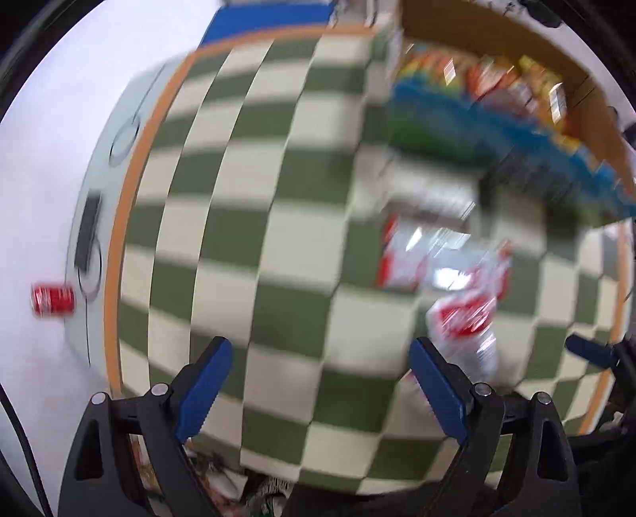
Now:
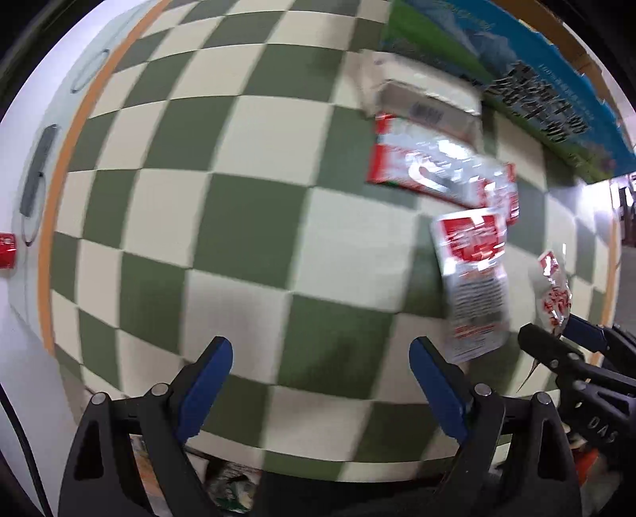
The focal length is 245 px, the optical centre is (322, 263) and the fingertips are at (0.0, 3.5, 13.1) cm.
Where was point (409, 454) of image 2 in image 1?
[414, 472]
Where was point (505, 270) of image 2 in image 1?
[495, 336]
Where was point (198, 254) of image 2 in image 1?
[251, 329]
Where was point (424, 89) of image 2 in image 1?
[424, 193]
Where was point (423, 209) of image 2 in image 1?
[424, 296]
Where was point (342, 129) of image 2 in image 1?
[359, 228]
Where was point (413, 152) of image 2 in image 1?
[415, 251]
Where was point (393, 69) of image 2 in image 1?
[397, 179]
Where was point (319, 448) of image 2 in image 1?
[336, 464]
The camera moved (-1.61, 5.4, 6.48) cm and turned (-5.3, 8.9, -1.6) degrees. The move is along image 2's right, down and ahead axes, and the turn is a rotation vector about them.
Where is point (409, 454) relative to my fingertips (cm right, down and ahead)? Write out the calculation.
Same point in image 1: (414, 472)
Lens distortion: too large to triangulate
Depth ≈ 18.0 cm
Right of the camera ≈ 8.8 cm
Down from the camera ≈ 19.3 cm
Offset = (right, down, depth) - fingertips = (8.8, 19.3, 18.0) - (0.0, 3.5, 13.1) = (8.8, 15.8, 4.9) cm
Between the fingers? no
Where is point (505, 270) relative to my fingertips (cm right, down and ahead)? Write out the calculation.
Same point in image 1: (495, 336)
Lens distortion: noticeable, but triangulation still works here
Without the rotation = (495, 336) rotated by (5.3, -8.9, 1.6) degrees = (439, 310)
Shift in x = 439 - 505 = -66 px
Pixels from centre = 439 - 322 = 117 px
Depth = (focal length * move right - pixels from centre * move ahead) / shift = (245 * (-1.61) - 117 * 6.48) / (-66) = (-394.45 - 758.16) / (-66) = -1152.61 / (-66) = 17.5 cm
Right of the camera ≈ 16.5 cm
Down from the camera ≈ 0.6 cm
Offset = (right, down, depth) - fingertips = (16.5, 0.6, 17.5) - (0.0, 3.5, 13.1) = (16.5, -2.9, 4.4) cm
Between the fingers? no
